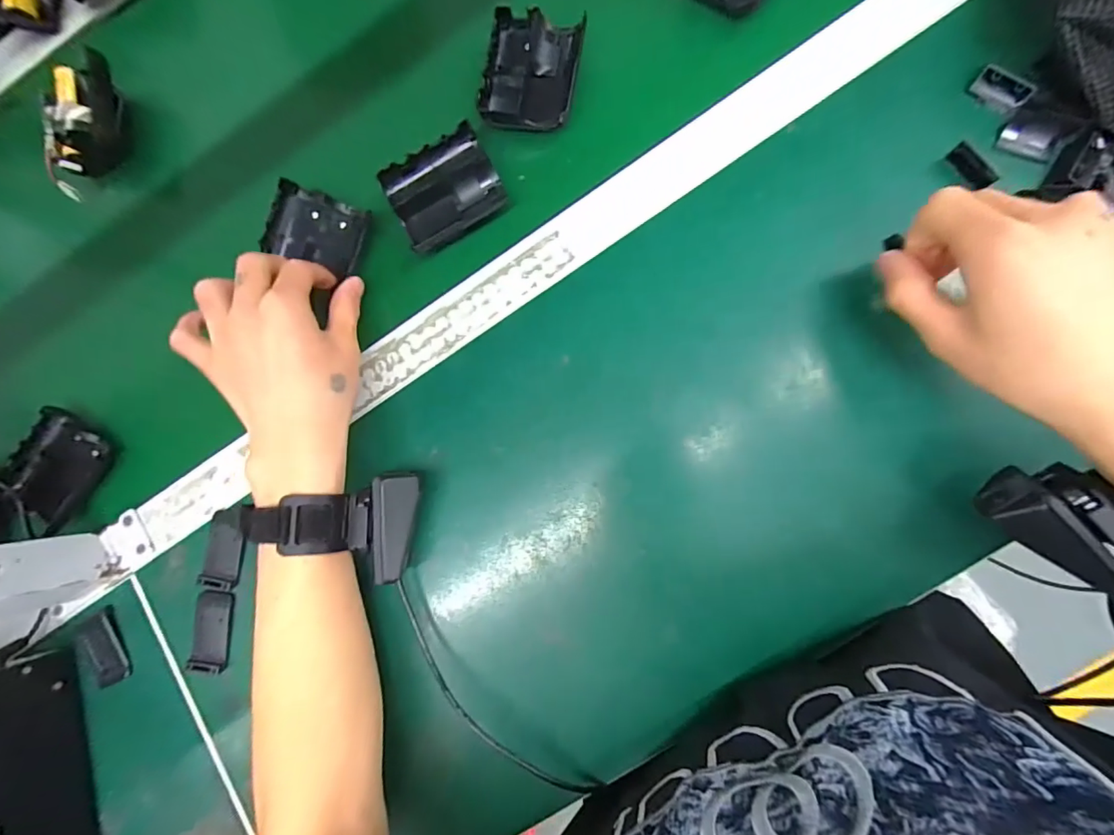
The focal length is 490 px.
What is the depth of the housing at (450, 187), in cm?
35.9
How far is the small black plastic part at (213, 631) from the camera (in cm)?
35.8
